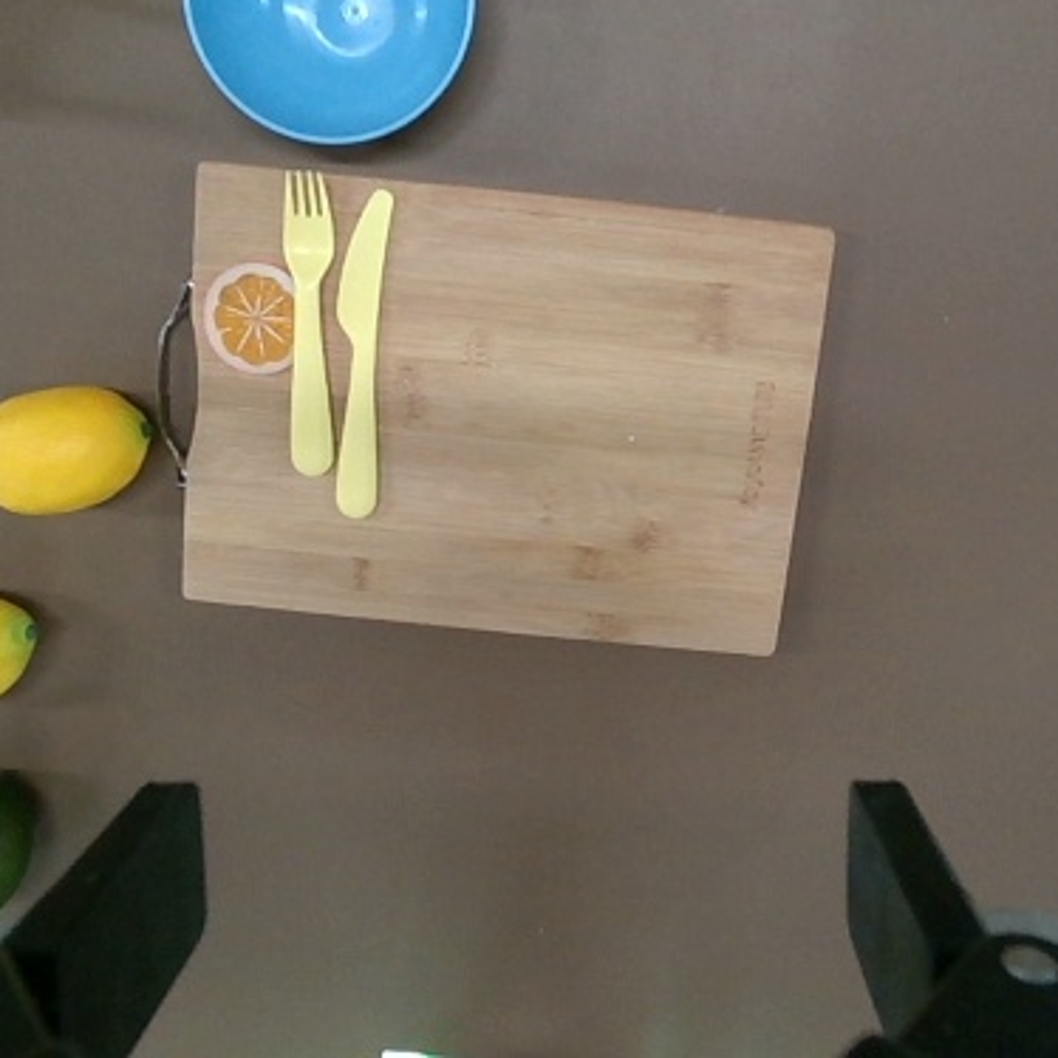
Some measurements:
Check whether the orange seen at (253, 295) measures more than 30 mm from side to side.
Yep
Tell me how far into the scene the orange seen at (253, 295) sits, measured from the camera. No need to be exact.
The orange seen at (253, 295) has a depth from the camera of 57 cm.
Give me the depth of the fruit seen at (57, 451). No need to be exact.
The fruit seen at (57, 451) has a depth from the camera of 55 cm.
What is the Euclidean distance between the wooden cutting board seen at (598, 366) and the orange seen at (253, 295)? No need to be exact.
The distance of the wooden cutting board seen at (598, 366) from the orange seen at (253, 295) is about 18 cm.
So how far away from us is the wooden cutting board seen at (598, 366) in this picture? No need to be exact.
The camera is separated from the wooden cutting board seen at (598, 366) by 58 cm.
